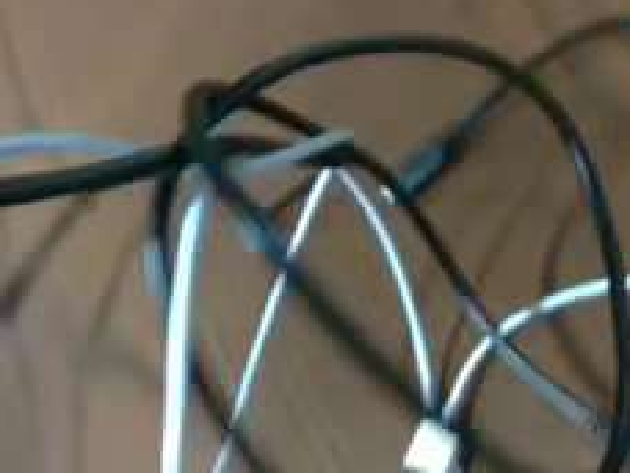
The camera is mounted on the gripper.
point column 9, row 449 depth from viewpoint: 40.8 cm
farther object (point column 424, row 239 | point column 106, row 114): point column 106, row 114
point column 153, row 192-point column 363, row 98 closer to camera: point column 363, row 98
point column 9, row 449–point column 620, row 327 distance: 28.4 cm
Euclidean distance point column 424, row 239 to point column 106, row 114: 23.8 cm
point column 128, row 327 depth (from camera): 39.2 cm
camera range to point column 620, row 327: 25.0 cm
